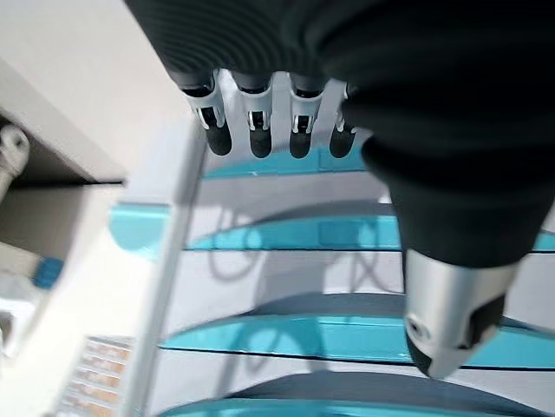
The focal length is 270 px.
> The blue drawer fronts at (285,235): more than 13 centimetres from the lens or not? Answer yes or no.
yes
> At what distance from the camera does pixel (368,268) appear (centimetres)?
Close to 26.1 centimetres.
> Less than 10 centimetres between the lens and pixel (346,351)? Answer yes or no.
no
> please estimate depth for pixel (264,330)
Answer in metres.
That's 0.252 metres.
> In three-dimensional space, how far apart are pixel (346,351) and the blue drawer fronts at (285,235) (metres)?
Around 0.124 metres, point to point.
